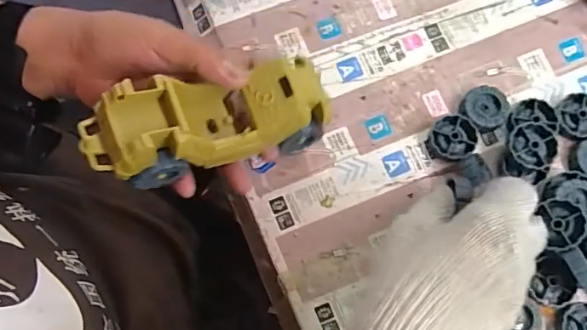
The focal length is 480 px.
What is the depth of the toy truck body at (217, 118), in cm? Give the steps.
Edge pixels: (79, 144), (328, 102)
Real size ≈ 17.8 cm
Apparent size = √((328 − 79)² + (144 − 102)²) = 253 px
Depth = focal length × real size / apparent size = 480 × 17.8 / 253 = 33.8 cm
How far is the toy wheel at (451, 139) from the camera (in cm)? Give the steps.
Edge pixels: (425, 139), (478, 139)
Real size ≈ 4.4 cm
Apparent size = 478 − 425 = 53 px
Depth = focal length × real size / apparent size = 480 × 4.4 / 53 = 39.8 cm
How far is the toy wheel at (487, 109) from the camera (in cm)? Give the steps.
Edge pixels: (458, 109), (509, 109)
Real size ≈ 4.4 cm
Apparent size = 509 − 458 = 51 px
Depth = focal length × real size / apparent size = 480 × 4.4 / 51 = 41.4 cm
